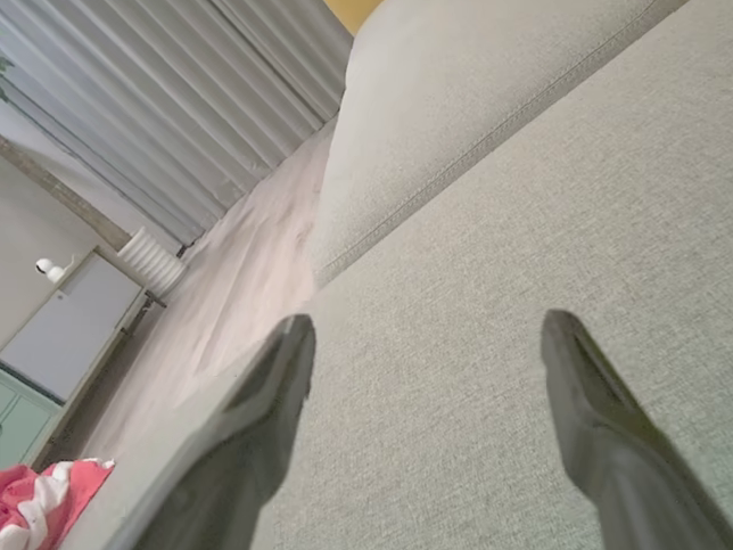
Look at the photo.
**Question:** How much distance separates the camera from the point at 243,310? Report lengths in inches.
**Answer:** 83.5 inches

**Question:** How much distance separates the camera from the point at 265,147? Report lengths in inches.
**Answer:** 155.9 inches

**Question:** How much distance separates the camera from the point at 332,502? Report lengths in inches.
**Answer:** 10.5 inches

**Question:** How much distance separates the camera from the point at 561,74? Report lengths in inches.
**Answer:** 22.2 inches

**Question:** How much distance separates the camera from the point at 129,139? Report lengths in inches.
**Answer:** 156.3 inches

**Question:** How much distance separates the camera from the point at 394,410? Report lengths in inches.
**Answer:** 10.9 inches

